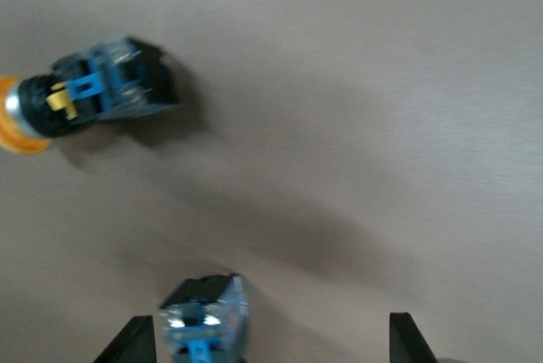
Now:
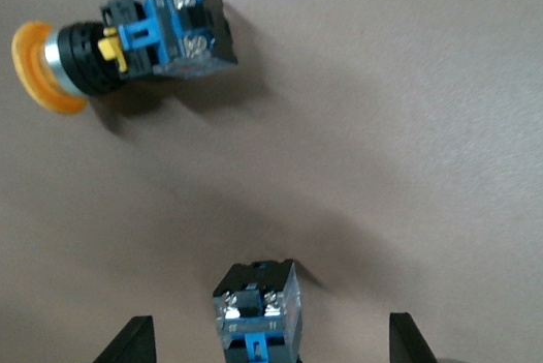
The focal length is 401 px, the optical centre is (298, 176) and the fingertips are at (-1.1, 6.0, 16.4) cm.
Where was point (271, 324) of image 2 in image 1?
[210, 332]
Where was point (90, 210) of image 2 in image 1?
[57, 234]
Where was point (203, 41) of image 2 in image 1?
[140, 91]
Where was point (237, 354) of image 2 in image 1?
[182, 358]
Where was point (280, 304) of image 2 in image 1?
[218, 314]
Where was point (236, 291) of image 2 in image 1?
[181, 303]
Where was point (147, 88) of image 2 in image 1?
[101, 127]
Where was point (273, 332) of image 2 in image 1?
[212, 339]
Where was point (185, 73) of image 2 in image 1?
[129, 116]
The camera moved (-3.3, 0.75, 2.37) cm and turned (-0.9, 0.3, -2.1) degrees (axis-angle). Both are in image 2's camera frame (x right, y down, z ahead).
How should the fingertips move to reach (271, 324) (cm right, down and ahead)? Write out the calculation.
In image 1: (210, 332)
Lens distortion: small
Corrected for the turn = (210, 332) rotated by (0.9, -0.3, 2.1) degrees = (203, 322)
Shift in x = 203 − 271 = -68 px
Pixels from centre = 203 − 298 = -95 px
Depth = (focal length × move right − pixels from centre × move ahead) ÷ shift = (401 × (-3.3) − (-95) × 2.37) ÷ (-68) = (-1323.3 − (-225.15)) ÷ (-68) = -1098.15 ÷ (-68) = 16.1 cm
Right of the camera = (x − centre x) × depth ÷ focal length = (271 − 298) × 16.1 ÷ 401 = -1.1 cm
Down from the camera = (y − centre y) × depth ÷ focal length = (324 − 176) × 16.1 ÷ 401 = 5.9 cm
From the fingertips = (right, down, depth) − fingertips = (-1.1, 5.9, 16.1) − (-1.1, 6.0, 16.4) = (0.0, -0.1, -0.3) cm
Between the fingers? yes
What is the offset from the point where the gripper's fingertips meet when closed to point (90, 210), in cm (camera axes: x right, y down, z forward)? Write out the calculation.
In image 1: (57, 234)
Lens distortion: small
Corrected for the turn = (57, 234) rotated by (0.9, -0.3, 2.1) degrees = (53, 219)
Shift in x = 53 − 90 = -37 px
Pixels from centre = 53 − 298 = -245 px
Depth = (focal length × move right − pixels from centre × move ahead) ÷ shift = (401 × (-3.3) − (-245) × 2.37) ÷ (-37) = (-1323.3 − (-580.65)) ÷ (-37) = -742.65 ÷ (-37) = 20.1 cm
Right of the camera = (x − centre x) × depth ÷ focal length = (90 − 298) × 20.1 ÷ 401 = -10.4 cm
Down from the camera = (y − centre y) × depth ÷ focal length = (210 − 176) × 20.1 ÷ 401 = 1.7 cm
From the fingertips = (right, down, depth) − fingertips = (-10.4, 1.7, 20.1) − (-1.1, 6.0, 16.4) = (-9.3, -4.3, 3.7) cm
Between the fingers? no
